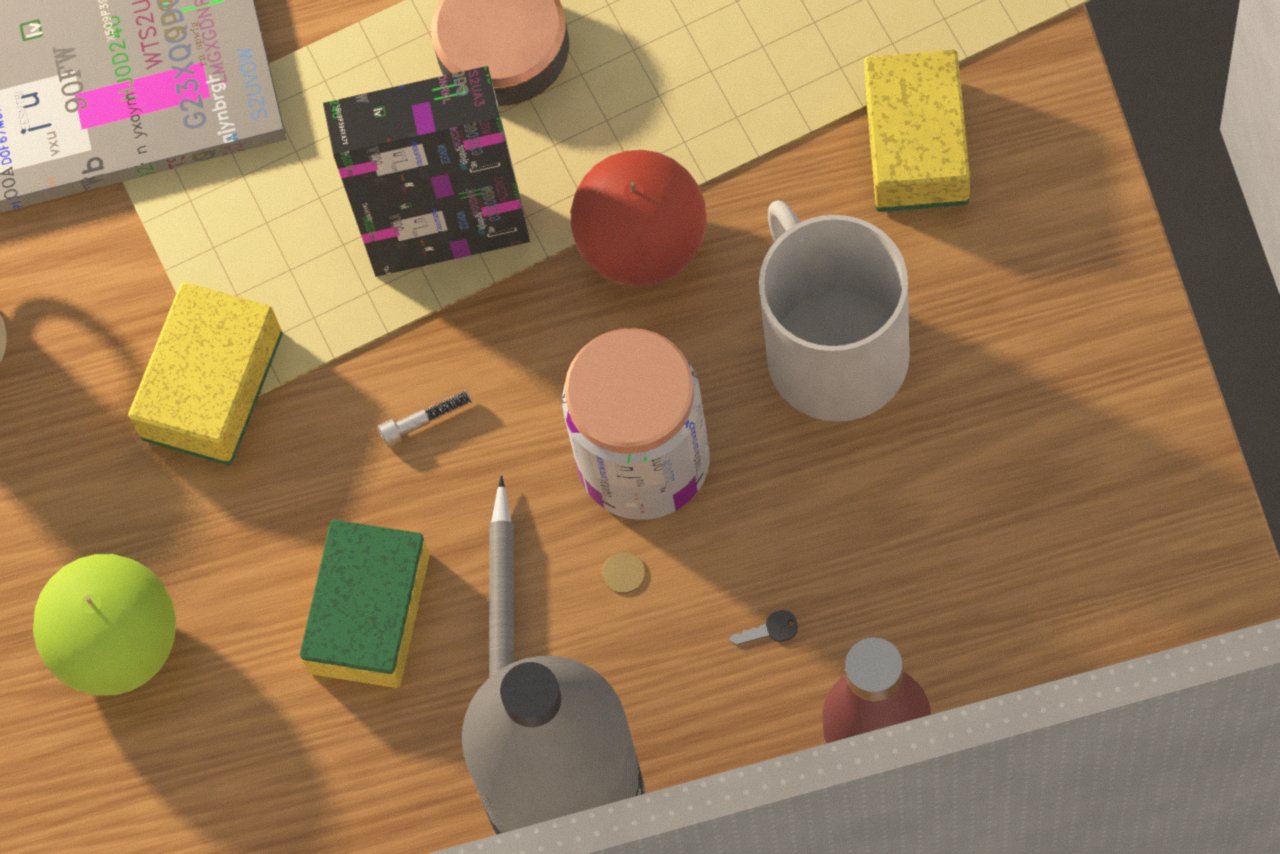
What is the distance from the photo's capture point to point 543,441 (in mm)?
2283

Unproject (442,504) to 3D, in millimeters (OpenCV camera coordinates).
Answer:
(-120, 47, 2273)

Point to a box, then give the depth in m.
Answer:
[427, 171], 2.211 m

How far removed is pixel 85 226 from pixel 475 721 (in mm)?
557

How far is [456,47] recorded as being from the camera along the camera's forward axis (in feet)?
7.69

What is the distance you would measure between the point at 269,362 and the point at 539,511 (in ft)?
0.64

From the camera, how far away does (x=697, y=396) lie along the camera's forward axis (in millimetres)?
2176

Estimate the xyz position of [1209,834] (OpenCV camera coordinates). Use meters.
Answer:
(0.300, 0.215, 1.971)

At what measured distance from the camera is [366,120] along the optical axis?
2174mm

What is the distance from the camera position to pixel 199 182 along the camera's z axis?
7.751 feet

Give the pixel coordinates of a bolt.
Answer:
[420,419]

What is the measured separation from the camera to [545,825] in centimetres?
170.8

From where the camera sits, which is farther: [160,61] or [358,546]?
[160,61]

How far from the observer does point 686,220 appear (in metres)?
2.26

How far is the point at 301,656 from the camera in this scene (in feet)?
7.25

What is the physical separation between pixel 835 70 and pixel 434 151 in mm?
303

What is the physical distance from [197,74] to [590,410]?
396 mm
